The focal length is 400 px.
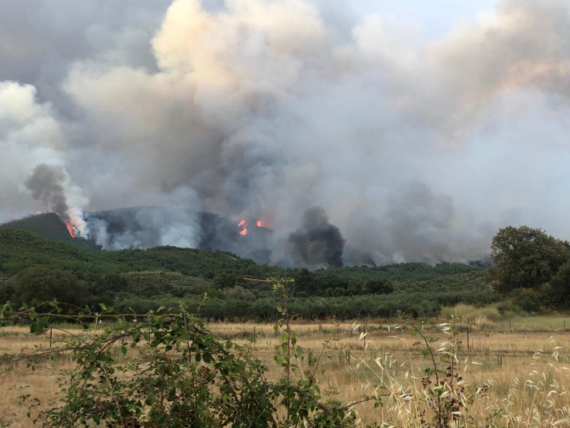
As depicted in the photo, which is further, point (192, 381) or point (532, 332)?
point (532, 332)

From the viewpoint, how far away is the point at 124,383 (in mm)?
3648

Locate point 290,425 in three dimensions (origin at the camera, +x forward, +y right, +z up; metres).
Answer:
(3.14, 0.05, -1.67)

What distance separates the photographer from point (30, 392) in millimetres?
11398

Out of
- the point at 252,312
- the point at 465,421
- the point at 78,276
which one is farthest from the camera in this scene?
the point at 78,276

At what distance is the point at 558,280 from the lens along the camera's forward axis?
48.4 m

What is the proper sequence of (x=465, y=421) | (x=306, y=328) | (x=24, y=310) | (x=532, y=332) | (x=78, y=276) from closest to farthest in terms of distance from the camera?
(x=24, y=310) → (x=465, y=421) → (x=532, y=332) → (x=306, y=328) → (x=78, y=276)

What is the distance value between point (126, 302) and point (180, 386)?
190ft

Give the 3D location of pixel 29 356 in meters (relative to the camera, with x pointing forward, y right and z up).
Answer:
(2.89, -1.87, -1.04)

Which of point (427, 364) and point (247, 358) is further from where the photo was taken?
point (427, 364)

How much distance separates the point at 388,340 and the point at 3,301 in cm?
5381

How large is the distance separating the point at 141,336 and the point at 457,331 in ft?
8.27

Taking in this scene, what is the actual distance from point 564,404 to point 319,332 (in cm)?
2531

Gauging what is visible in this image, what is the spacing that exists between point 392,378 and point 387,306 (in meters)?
49.6

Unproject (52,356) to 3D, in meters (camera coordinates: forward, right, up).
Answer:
(3.06, -1.79, -1.10)

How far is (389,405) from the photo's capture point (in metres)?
6.58

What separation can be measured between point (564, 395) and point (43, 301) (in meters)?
9.05

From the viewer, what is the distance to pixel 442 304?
187 feet

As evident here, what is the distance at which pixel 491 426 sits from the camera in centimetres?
407

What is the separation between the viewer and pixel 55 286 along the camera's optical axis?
53750 millimetres

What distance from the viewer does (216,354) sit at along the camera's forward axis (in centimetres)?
314

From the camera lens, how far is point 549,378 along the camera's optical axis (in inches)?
395
